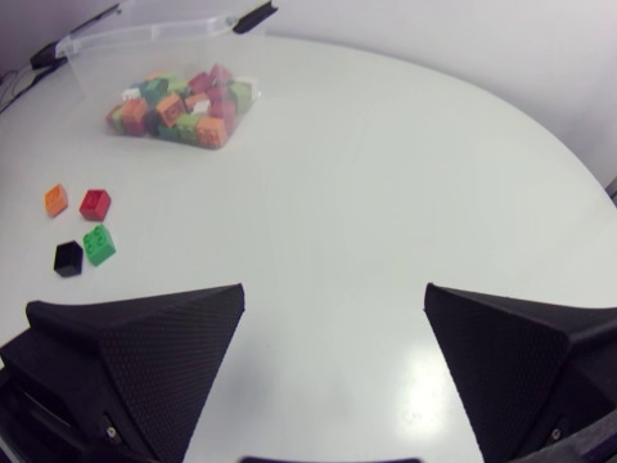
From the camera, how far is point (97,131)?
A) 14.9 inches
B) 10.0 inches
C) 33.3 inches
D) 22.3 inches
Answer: A)
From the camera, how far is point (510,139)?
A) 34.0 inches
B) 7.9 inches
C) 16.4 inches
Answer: C)
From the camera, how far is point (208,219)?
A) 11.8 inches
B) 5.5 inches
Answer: A)
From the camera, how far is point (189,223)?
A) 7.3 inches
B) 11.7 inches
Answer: B)
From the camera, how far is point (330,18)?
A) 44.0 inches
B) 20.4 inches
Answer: B)
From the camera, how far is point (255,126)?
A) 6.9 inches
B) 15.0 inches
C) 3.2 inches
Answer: B)
